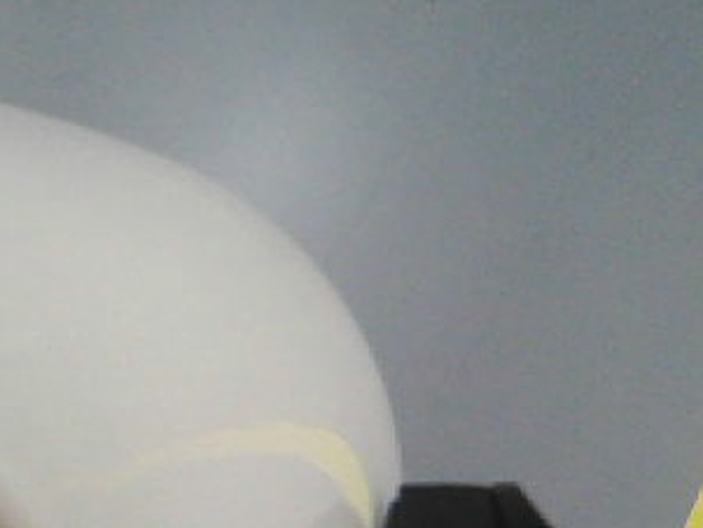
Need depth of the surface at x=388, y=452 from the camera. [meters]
Looks like 0.131 m.
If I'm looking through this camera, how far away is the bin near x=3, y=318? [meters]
The camera is 0.088 m from the bin near x=3, y=318.
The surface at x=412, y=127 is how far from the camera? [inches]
56.7 in or so.
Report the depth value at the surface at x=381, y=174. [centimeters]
140.0 cm.
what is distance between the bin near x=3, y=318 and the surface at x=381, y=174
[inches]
~51.9 in
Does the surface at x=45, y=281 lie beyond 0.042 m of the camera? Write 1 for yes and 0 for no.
1
